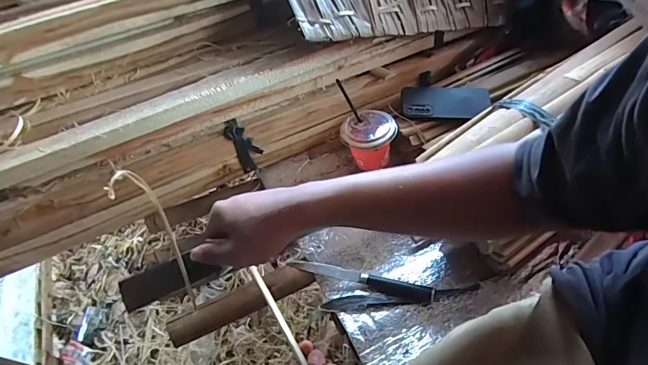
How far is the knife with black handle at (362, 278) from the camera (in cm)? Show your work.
Opposite edges: (287, 263), (434, 296)
True size parallel to the image plane ≈ 23.1 cm
Size in pixels = sqrt((434 - 287)^2 + (296 - 263)^2) = 151 px
Focal length ≈ 400 px
Depth = focal length * true size / size in pixels = 400 * 23.1 / 151 = 61.2 cm
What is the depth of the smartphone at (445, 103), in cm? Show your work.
Opposite edges: (401, 102), (491, 103)
True size parallel to the image plane ≈ 16.8 cm
Size in pixels = sqrt((491 - 401)^2 + (103 - 102)^2) = 90 px
Depth = focal length * true size / size in pixels = 400 * 16.8 / 90 = 74.7 cm
